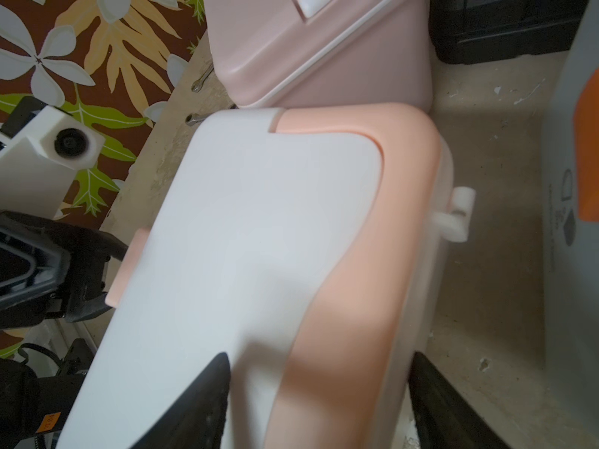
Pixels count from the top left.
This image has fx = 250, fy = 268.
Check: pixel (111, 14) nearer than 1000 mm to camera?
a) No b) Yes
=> b
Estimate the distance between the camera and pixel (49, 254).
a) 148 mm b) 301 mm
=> a
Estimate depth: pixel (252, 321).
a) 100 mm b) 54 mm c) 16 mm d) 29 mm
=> a
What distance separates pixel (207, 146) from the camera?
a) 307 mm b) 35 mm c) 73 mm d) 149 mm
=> d
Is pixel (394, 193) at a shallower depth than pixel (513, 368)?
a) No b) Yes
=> b
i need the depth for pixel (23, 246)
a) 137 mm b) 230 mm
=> a
